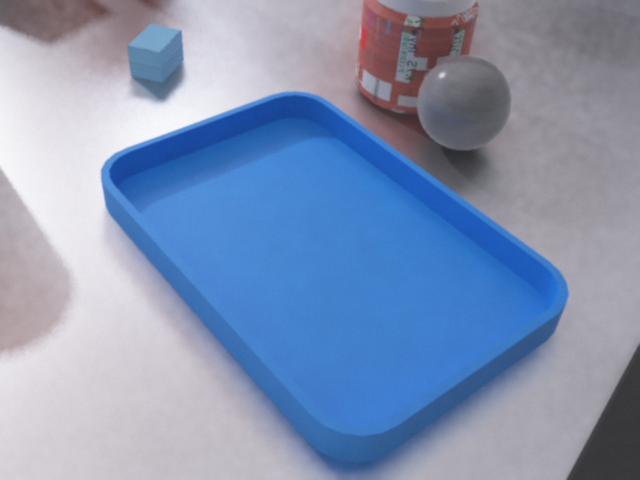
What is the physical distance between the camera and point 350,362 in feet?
1.32

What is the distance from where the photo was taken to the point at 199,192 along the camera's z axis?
497 mm

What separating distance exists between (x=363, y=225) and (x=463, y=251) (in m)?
0.07

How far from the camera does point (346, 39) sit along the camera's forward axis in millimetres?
669

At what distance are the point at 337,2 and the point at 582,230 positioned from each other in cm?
35.2

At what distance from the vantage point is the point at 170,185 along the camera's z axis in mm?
501

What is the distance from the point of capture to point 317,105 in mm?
554

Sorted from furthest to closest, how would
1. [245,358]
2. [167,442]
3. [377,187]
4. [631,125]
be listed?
[631,125] > [377,187] > [245,358] > [167,442]

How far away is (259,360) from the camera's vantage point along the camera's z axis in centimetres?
37.6

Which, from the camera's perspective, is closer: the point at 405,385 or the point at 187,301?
the point at 405,385

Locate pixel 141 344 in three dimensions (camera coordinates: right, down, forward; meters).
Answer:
(-0.096, 0.056, 0.405)

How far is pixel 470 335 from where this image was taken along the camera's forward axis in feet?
1.38

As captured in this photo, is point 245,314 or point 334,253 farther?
point 334,253

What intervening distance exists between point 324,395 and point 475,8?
320 millimetres

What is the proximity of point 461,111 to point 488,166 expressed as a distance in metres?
0.05

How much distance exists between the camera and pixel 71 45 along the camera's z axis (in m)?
0.63

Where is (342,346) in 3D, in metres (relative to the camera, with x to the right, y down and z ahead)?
(0.012, 0.058, 0.409)
